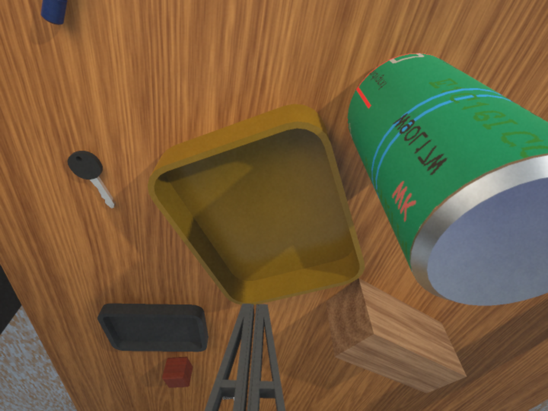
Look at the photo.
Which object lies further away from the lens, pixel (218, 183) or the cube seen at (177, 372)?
The cube seen at (177, 372).

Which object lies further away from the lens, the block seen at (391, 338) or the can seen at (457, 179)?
The block.

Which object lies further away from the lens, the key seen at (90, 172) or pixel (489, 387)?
Pixel (489, 387).

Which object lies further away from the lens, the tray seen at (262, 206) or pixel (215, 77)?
The tray seen at (262, 206).

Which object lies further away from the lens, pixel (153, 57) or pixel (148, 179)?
Pixel (148, 179).

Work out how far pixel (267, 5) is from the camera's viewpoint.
16.3 cm.

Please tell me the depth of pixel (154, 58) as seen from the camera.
17.8 cm.

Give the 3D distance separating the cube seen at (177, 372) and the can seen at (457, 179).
38.3 cm.

